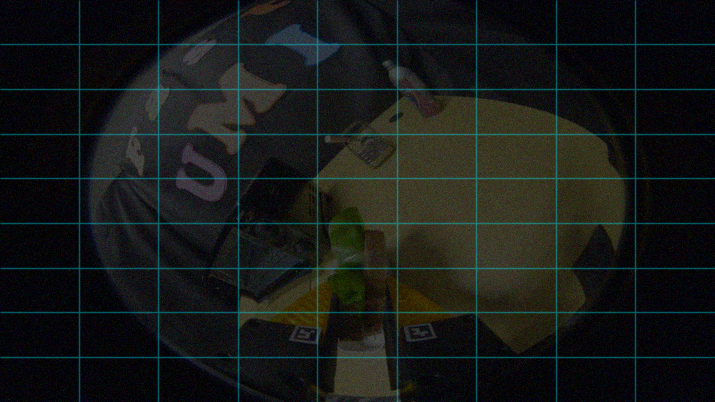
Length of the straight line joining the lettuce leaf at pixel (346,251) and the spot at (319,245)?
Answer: Approx. 16.6 cm.
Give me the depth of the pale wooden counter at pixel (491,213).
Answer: Approx. 16.1 cm.
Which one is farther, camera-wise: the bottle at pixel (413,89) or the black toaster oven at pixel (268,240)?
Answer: The bottle.
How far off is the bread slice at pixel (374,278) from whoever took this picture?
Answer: Approx. 10.6 cm.
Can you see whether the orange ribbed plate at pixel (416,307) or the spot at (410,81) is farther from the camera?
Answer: The spot at (410,81).
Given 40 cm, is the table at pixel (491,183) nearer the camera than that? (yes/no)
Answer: Yes.
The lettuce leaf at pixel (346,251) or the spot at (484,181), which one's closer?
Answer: The lettuce leaf at pixel (346,251).
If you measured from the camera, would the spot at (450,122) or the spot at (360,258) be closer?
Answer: The spot at (360,258).
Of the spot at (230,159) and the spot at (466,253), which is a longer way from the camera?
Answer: The spot at (230,159).
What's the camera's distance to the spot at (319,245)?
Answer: Approx. 28.0 cm.
